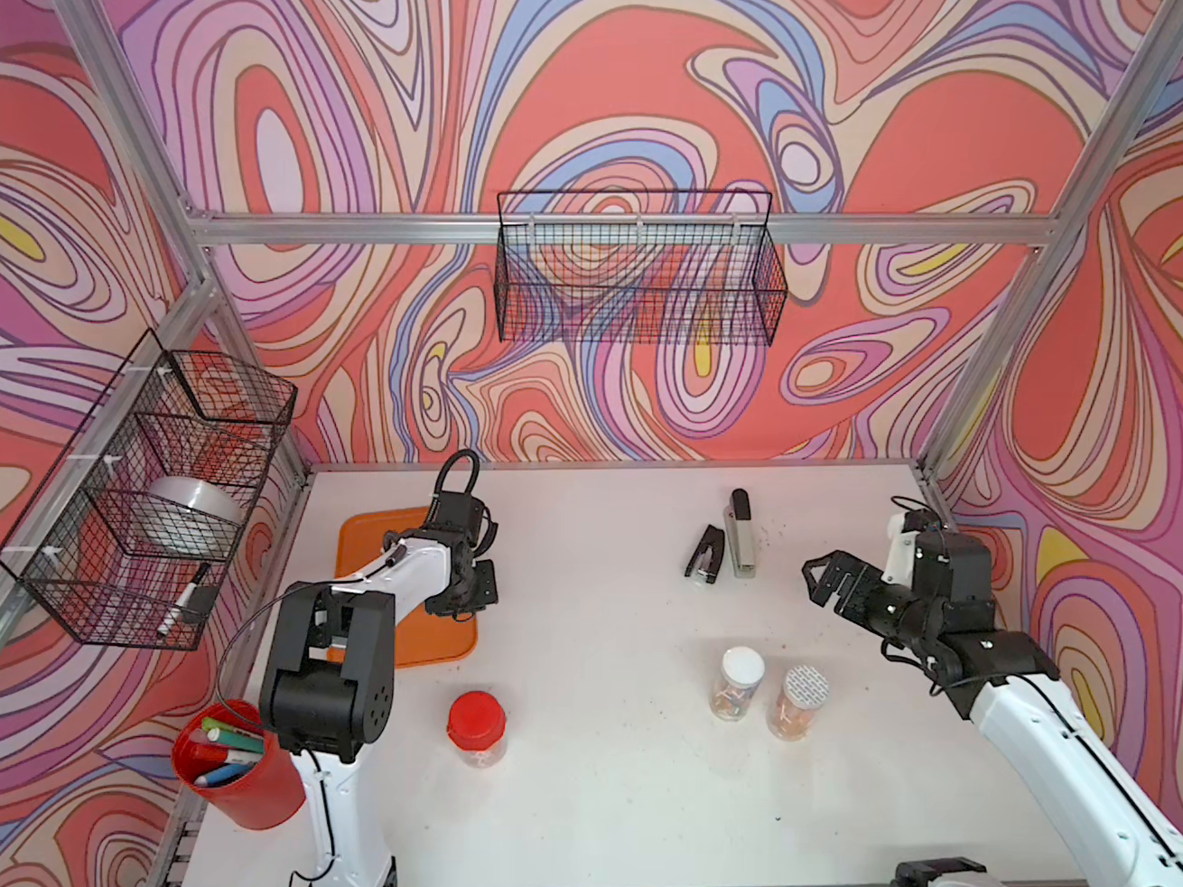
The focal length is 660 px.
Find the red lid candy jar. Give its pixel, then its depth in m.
(475, 719), 0.821 m
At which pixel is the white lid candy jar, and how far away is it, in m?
(744, 667), 0.843 m
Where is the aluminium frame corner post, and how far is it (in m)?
(1006, 322), 1.018 m
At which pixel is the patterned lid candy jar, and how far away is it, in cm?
(805, 688), 82.1 cm
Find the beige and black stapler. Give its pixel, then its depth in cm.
(739, 515), 109.1 cm
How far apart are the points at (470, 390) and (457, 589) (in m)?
0.437
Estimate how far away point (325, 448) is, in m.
1.233
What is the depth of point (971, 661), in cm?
55.9
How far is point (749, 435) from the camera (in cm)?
121.9
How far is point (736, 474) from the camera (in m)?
1.214
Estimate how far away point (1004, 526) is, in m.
1.063
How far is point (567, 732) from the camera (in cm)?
91.4
